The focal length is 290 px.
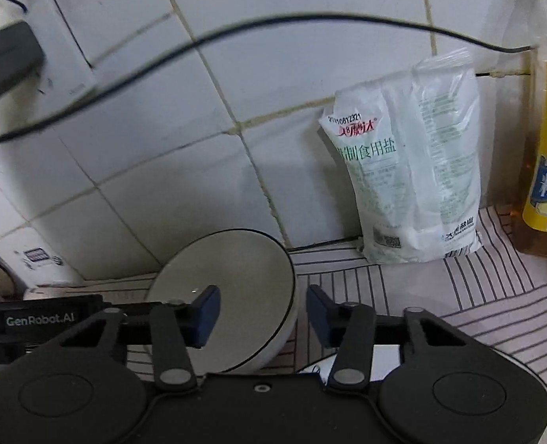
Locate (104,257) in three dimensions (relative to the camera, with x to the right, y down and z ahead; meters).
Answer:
(-0.207, 0.044, 0.316)

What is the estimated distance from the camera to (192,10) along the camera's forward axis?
0.469 ft

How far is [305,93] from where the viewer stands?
183 mm

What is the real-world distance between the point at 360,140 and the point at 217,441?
0.543 feet

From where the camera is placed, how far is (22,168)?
0.222 metres

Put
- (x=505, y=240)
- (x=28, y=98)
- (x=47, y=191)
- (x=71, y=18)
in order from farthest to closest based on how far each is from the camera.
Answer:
(x=47, y=191) > (x=505, y=240) > (x=28, y=98) > (x=71, y=18)

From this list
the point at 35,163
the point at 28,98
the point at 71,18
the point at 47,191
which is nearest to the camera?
the point at 71,18

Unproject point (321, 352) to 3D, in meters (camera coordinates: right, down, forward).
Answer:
(0.036, 0.094, 0.197)

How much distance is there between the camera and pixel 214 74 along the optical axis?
0.175m

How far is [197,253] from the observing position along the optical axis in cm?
22.6

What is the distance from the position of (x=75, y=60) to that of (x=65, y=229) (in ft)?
0.687

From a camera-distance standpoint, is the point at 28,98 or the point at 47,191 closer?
the point at 28,98

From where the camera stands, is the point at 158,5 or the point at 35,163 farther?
the point at 35,163

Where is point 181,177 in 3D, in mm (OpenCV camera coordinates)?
(-77, -37, 234)

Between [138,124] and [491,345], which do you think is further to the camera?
[138,124]

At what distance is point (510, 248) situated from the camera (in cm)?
19.2

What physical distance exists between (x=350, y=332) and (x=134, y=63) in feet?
0.670

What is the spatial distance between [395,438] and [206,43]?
205 mm

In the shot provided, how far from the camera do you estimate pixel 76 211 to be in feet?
0.869

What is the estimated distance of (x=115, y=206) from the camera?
0.847 ft

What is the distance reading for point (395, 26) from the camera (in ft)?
0.475

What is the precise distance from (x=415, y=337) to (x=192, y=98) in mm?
191

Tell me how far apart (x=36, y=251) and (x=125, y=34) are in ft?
1.128
